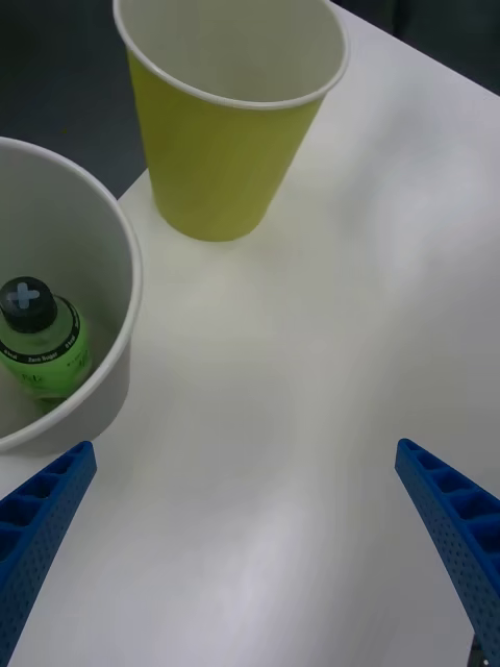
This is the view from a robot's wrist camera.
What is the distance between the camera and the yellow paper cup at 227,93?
49.5 centimetres
